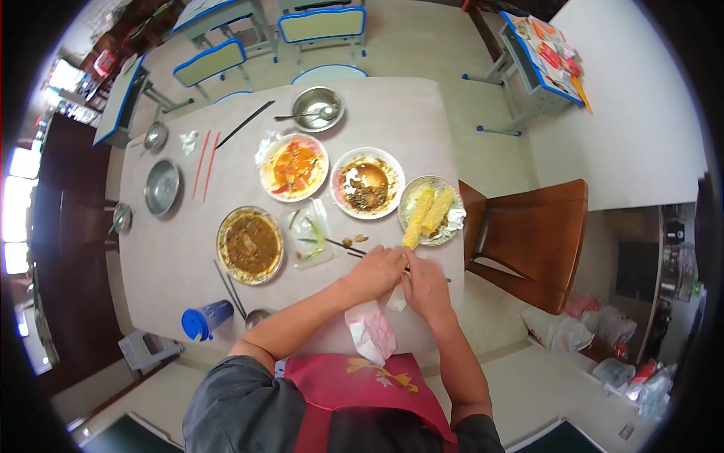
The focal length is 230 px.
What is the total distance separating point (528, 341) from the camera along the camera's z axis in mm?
1321

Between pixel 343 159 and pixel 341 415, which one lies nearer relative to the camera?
pixel 341 415

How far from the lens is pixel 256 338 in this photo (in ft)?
1.15

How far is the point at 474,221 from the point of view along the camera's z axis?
994 millimetres

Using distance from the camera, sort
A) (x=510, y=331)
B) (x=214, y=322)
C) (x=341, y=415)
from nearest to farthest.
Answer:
(x=341, y=415) → (x=214, y=322) → (x=510, y=331)

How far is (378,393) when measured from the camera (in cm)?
26.2

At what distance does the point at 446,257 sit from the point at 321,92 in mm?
592

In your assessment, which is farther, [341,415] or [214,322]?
[214,322]

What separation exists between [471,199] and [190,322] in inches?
46.86

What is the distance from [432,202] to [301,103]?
0.46 meters

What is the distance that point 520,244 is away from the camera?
2.333ft

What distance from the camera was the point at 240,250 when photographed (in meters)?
0.60

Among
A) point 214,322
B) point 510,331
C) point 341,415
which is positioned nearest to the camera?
point 341,415

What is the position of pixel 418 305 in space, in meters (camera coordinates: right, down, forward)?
(0.103, 0.138, 0.404)

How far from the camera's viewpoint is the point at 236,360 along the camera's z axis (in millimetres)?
262

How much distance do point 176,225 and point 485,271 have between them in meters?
1.16

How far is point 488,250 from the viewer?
0.85 meters

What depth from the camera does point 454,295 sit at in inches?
23.92

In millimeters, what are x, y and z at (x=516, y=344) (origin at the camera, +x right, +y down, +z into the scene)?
(1244, 916, 1390)

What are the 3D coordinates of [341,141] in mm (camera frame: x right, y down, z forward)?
(-57, -248, 613)

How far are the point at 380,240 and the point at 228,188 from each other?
1.614 ft

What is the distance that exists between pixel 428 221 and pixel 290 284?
0.41 meters

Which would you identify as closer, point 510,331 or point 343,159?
point 343,159
